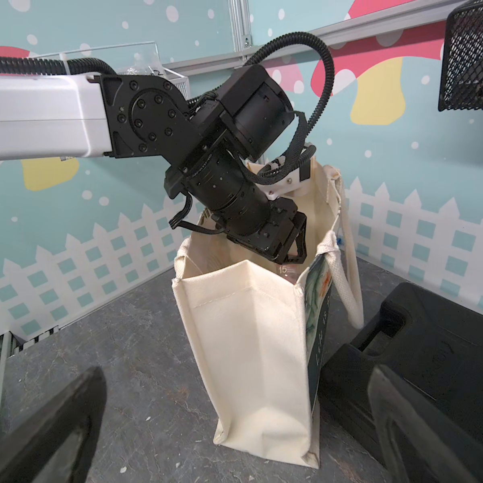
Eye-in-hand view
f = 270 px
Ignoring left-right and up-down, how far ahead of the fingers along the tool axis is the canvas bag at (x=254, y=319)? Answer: 139 mm
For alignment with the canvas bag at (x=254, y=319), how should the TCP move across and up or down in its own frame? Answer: right 13 mm and down 99 mm
